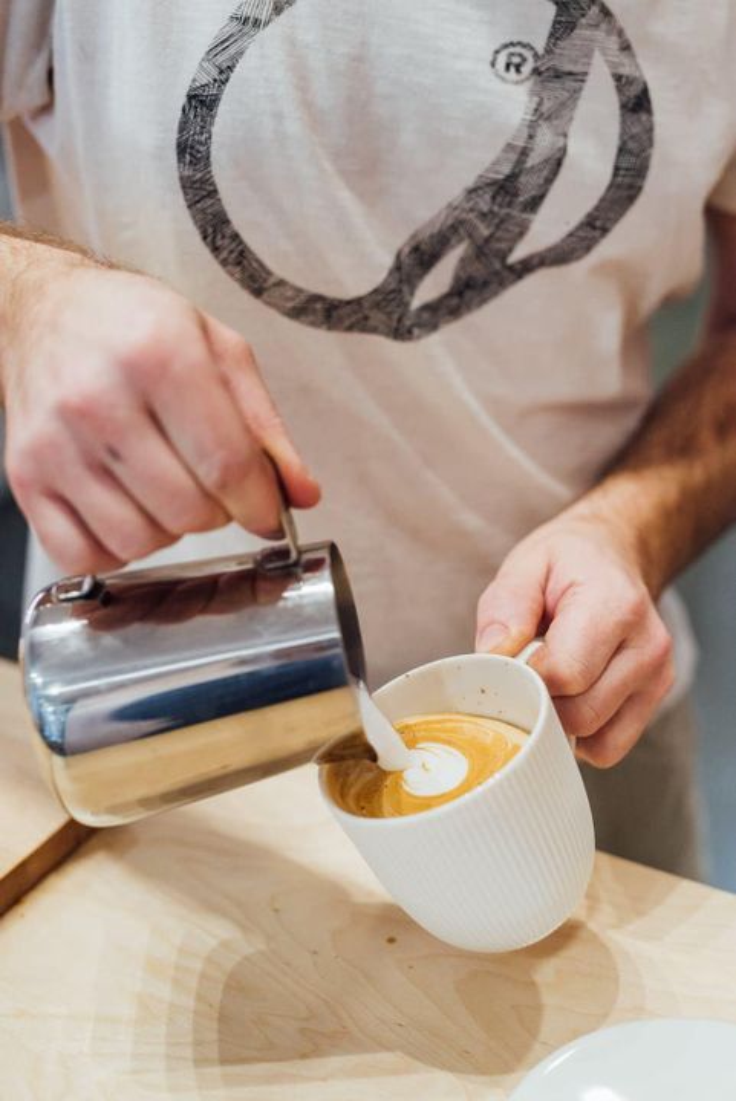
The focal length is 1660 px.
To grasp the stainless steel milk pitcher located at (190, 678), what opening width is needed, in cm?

7.0

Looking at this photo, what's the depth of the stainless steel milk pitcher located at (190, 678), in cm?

50.2

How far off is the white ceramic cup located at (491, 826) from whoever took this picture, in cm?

50.0

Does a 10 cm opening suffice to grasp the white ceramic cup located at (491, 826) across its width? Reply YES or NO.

YES

